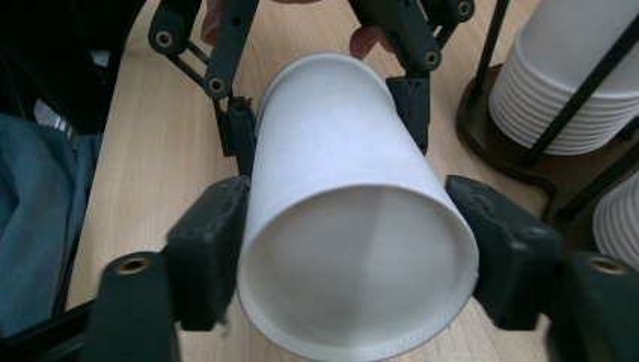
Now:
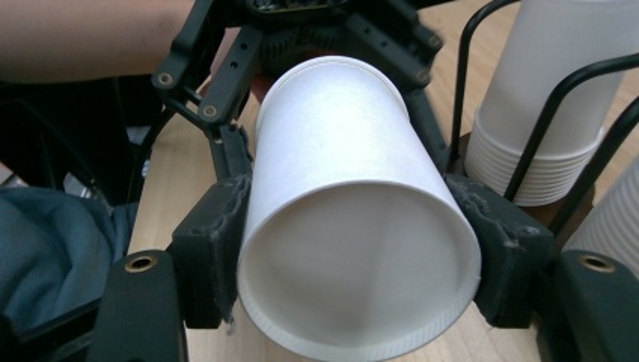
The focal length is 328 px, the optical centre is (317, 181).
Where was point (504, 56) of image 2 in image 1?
out of view
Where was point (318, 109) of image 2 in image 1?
moved
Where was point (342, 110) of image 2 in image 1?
moved
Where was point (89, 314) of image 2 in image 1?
on the gripper
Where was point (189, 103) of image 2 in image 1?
moved
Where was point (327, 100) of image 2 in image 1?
moved
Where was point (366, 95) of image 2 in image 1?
moved
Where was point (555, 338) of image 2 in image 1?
on the gripper
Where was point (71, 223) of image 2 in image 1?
[19, 154]
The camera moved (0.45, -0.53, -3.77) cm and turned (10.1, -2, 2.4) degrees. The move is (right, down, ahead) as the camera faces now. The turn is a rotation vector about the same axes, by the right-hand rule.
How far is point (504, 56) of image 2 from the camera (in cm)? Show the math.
Match in image 1: out of view, so can't triangulate
Depth by eye ≈ 19.3 cm
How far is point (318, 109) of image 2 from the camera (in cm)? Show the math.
Match in image 1: it moved, so can't triangulate
Depth by eye ≈ 8.7 cm
